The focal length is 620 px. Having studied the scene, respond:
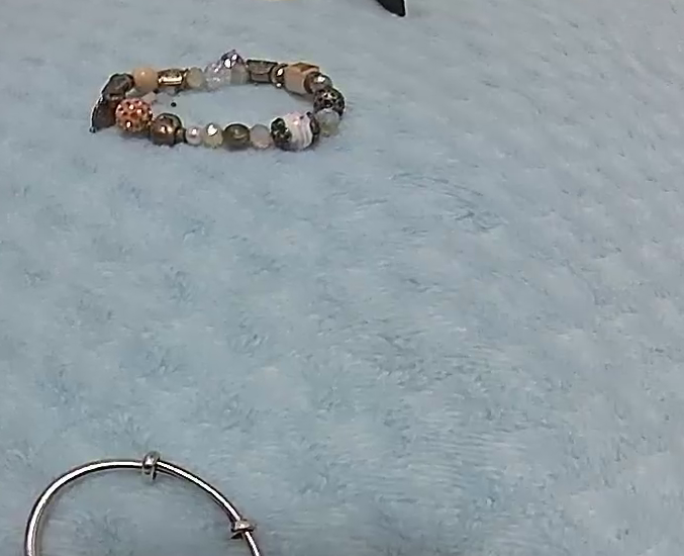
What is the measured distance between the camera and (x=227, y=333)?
143 millimetres

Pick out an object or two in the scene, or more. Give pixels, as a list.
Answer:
- beaded bracelet (219, 105)

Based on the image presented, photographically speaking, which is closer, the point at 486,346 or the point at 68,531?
the point at 68,531

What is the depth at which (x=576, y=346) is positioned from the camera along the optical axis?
0.513ft

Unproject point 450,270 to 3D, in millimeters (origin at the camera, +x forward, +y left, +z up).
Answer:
(164, -29, 3)

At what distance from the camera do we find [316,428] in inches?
5.16

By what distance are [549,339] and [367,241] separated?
0.176 ft

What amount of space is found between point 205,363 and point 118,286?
0.032 metres

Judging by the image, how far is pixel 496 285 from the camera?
0.164 meters

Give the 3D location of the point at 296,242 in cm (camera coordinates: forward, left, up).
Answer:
(16.3, 1.2, 0.9)

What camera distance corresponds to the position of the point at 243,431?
0.420 feet

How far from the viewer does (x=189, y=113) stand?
0.640 ft

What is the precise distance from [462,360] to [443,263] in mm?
29

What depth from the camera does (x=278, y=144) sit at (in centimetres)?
18.7

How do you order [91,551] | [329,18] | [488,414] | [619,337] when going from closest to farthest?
[91,551] < [488,414] < [619,337] < [329,18]

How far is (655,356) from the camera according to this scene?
160 millimetres

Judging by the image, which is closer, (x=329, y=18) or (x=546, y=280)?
(x=546, y=280)
